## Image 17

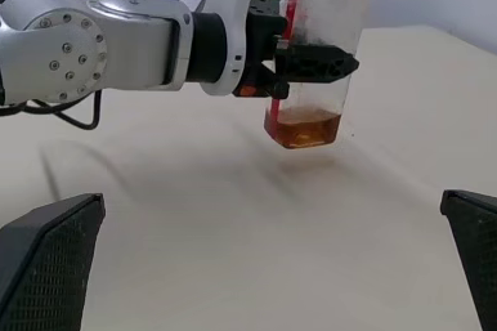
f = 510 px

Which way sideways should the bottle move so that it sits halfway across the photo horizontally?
Left

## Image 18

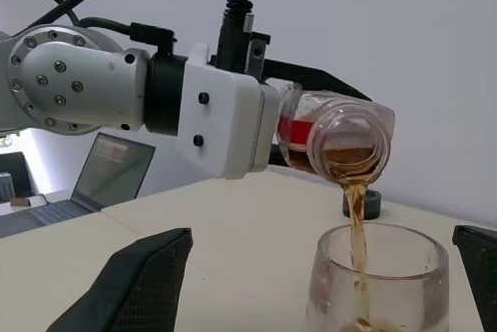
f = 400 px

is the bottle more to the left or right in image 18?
Right

